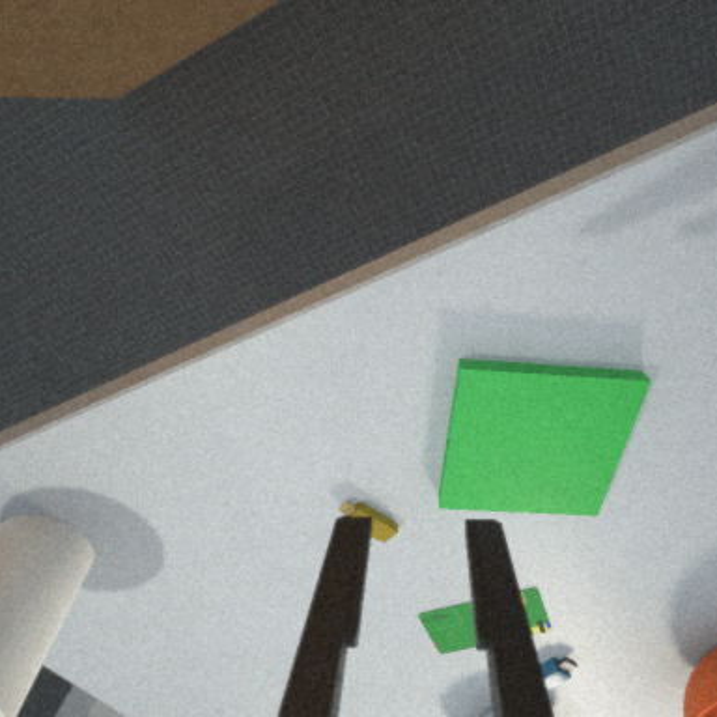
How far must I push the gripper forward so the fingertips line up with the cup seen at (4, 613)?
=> 2.0 inches
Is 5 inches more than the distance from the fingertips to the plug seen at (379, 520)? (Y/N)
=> N
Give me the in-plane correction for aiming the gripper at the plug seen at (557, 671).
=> 4.1 inches right; 11.0 inches down
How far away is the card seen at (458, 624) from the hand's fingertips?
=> 10.3 inches
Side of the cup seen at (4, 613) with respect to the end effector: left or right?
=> Left
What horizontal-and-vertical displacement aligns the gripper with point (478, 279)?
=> 1.0 inches right; 1.0 inches up
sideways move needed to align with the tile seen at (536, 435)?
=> 2.3 inches right
